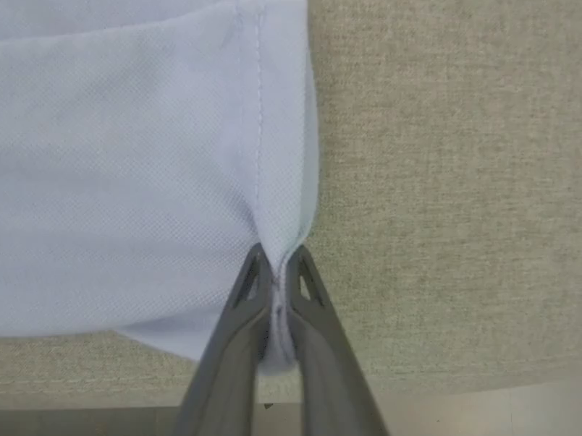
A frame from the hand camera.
(1) Say how far pixel (355, 197) is from pixel (531, 203).
Options: 1.9 cm | 6.7 cm | 3.5 cm | 12.8 cm
Solution: 6.7 cm
(2) What distance separates pixel (531, 203) from the camera?
Options: 13.2 cm | 24.6 cm
Solution: 13.2 cm
(3) How far does pixel (404, 67) lie from the point of view of this shot?
Options: 88.4 cm | 12.4 cm | 23.8 cm | 45.9 cm
Solution: 12.4 cm
(4) How far away does pixel (410, 188) sit from the point where this was shot?
Options: 12.6 cm | 20.7 cm
Solution: 12.6 cm
(5) Distance, pixel (480, 243) to pixel (450, 216) in centimeters?
Solution: 1.6 cm
